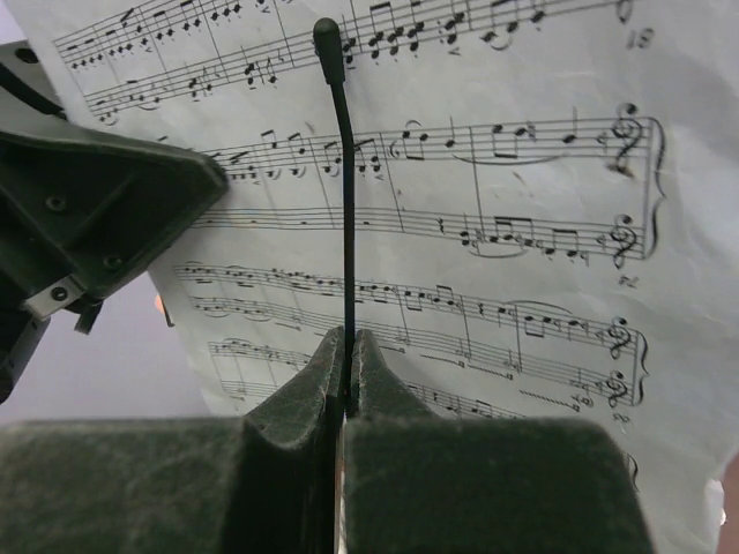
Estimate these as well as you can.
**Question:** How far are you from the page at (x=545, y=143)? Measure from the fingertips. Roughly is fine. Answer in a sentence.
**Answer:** Distance from the claw tips to the page at (x=545, y=143) is estimated at 8 centimetres.

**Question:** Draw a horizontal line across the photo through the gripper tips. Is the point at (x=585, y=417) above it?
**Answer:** No.

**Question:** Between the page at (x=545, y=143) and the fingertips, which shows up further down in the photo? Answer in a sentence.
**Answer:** The fingertips are further down in the photo.

